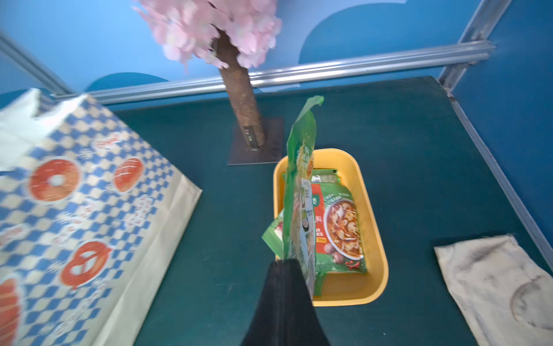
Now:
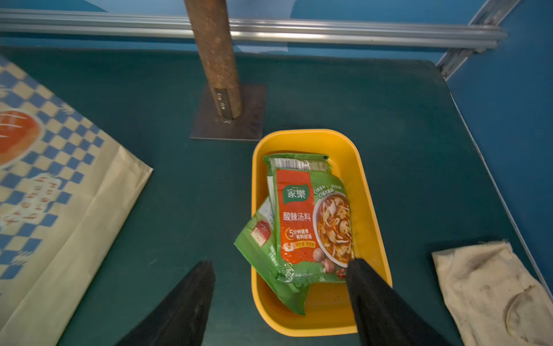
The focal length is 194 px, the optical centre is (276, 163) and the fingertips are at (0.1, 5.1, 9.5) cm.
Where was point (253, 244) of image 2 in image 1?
[276, 238]
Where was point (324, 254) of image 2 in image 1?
[333, 248]
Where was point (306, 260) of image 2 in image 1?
[318, 252]
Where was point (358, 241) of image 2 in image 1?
[364, 239]
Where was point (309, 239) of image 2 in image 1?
[321, 236]
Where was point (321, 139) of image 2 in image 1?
[327, 157]
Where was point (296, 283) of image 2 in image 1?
[312, 271]
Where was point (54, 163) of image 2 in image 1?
[149, 188]
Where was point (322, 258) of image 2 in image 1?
[332, 251]
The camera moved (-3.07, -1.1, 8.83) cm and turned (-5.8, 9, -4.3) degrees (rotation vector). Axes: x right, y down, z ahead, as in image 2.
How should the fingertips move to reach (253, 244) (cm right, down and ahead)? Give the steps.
In image 1: (276, 238)
Lens distortion: small
Corrected for the turn = (276, 238) rotated by (5.8, -9, 4.3) degrees = (241, 216)
Parallax in y = 216 - 244 = -28 px
Pixels from centre = 216 - 163 = 53 px
Depth = (focal length * move down - pixels from centre * move ahead) / parallax = (194 * (-1.1) - 53 * 8.83) / (-28) = (-213.4 - 467.99) / (-28) = -681.39 / (-28) = 24.3 cm
Right of the camera ≈ -2.9 cm
Down from the camera ≈ 9.5 cm
From the fingertips = (right, down, depth) - fingertips = (-2.9, 9.5, 24.3) - (0.1, 5.1, 9.5) = (-3.0, 4.4, 14.8) cm
Between the fingers? no
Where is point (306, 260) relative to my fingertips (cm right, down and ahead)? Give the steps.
In image 1: (318, 252)
Lens distortion: small
Corrected for the turn = (318, 252) rotated by (5.8, -9, 4.3) degrees = (280, 229)
Parallax in y = 229 - 260 = -31 px
Pixels from centre = 229 - 163 = 66 px
Depth = (focal length * move down - pixels from centre * move ahead) / parallax = (194 * (-1.1) - 66 * 8.83) / (-31) = (-213.4 - 582.78) / (-31) = -796.18 / (-31) = 25.7 cm
Right of the camera ≈ 4.0 cm
Down from the camera ≈ 12.1 cm
From the fingertips = (right, down, depth) - fingertips = (4.0, 12.1, 25.7) - (0.1, 5.1, 9.5) = (3.9, 7.0, 16.2) cm
Between the fingers? no
